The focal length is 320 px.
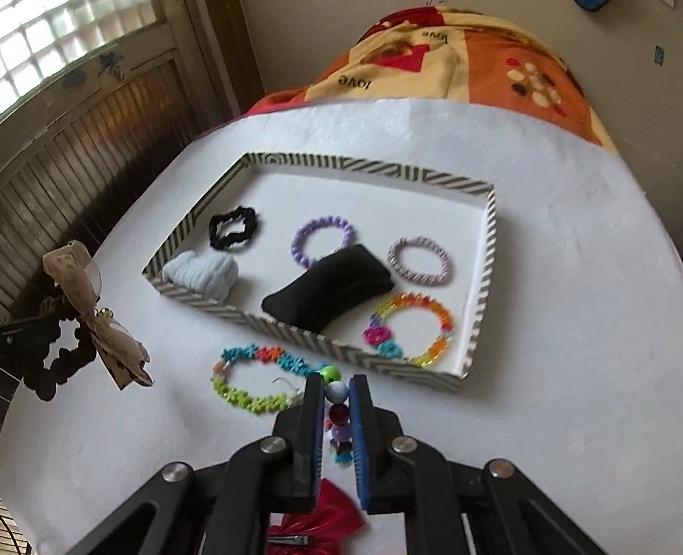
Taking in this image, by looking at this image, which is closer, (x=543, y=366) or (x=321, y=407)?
(x=321, y=407)

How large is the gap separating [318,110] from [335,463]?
469 millimetres

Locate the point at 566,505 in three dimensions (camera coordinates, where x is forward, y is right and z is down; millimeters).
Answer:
(144, 173, 165)

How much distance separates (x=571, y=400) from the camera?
0.196 metres

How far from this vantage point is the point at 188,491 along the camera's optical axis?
5.5 centimetres

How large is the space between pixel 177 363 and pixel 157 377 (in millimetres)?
25

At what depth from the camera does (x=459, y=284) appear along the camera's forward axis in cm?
27.9

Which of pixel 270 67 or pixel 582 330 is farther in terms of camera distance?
pixel 270 67

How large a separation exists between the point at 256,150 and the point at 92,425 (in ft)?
1.430

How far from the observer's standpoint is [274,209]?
1.235 ft

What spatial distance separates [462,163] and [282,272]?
0.259m

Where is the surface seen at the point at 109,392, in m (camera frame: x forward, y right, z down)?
(0.247, -0.242, 0.115)

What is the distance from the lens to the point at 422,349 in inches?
9.60

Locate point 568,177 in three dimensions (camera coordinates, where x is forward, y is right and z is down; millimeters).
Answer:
(329, 305, -140)

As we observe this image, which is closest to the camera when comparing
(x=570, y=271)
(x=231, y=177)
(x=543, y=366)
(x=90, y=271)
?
(x=90, y=271)

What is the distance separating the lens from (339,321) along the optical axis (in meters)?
0.269

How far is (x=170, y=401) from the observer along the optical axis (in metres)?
0.238

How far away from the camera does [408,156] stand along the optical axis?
14.85 inches

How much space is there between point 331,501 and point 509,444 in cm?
13.6

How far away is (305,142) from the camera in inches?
16.91

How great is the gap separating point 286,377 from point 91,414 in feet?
0.749

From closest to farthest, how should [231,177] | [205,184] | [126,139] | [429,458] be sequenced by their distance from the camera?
[429,458] < [231,177] < [205,184] < [126,139]

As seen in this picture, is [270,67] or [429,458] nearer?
[429,458]
